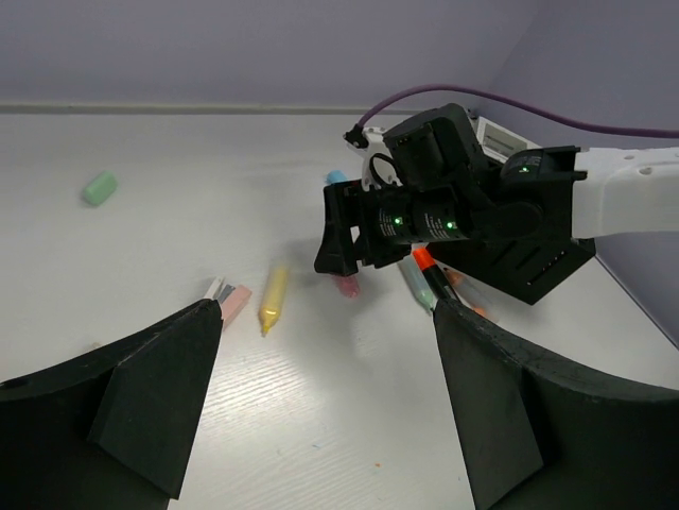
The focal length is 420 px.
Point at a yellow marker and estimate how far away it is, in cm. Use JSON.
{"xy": [274, 294], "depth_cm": 47.5}
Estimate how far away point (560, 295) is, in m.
0.665
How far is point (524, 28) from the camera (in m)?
0.860
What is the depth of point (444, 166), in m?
0.345
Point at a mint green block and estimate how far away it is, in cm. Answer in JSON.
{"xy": [104, 185], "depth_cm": 48.6}
